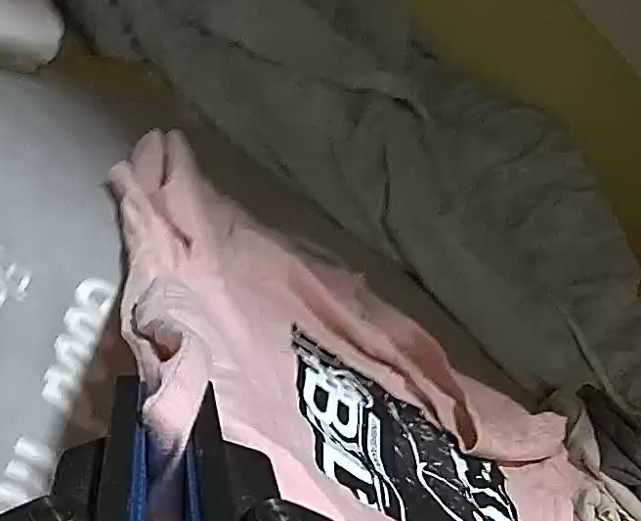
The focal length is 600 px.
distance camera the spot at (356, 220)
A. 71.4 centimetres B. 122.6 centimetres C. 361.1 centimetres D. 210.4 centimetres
A
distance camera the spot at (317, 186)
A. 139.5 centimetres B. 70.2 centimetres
B
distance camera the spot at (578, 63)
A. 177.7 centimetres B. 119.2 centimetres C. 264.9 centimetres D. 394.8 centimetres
B
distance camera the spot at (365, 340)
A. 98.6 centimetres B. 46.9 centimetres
B
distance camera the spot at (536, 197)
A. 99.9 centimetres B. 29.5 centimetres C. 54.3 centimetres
A
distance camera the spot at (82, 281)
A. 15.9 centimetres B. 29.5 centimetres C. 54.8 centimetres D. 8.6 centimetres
B
